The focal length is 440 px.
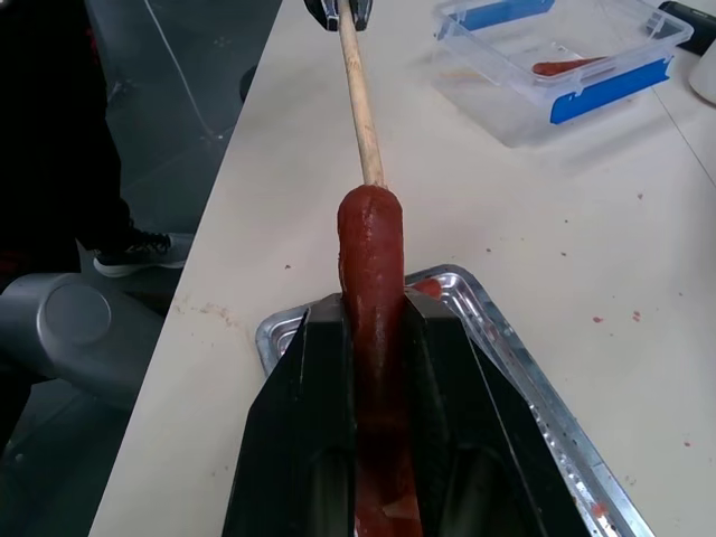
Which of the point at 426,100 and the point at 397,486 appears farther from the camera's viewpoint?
the point at 426,100

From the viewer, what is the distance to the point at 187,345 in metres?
0.245

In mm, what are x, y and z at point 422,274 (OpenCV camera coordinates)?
(41, 4, 252)

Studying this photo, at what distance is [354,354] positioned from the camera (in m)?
0.084

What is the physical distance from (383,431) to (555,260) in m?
0.246

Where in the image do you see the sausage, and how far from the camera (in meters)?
(371, 263), 0.088 meters

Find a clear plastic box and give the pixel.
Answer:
[564,64]

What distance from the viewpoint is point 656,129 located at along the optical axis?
378 millimetres

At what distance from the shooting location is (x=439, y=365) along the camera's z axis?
0.066 m

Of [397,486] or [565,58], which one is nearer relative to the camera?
[397,486]

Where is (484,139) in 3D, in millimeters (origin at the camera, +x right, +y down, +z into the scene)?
(112, -107, 367)

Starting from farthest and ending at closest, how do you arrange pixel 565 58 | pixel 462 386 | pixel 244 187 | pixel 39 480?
pixel 39 480 → pixel 565 58 → pixel 244 187 → pixel 462 386

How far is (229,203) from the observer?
0.314 m

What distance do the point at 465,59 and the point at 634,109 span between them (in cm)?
16.9

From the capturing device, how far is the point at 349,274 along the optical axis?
89 millimetres

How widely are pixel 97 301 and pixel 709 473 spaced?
44.3cm

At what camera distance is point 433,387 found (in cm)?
6.4

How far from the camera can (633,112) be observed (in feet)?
1.284

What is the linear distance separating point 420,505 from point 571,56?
0.500 metres
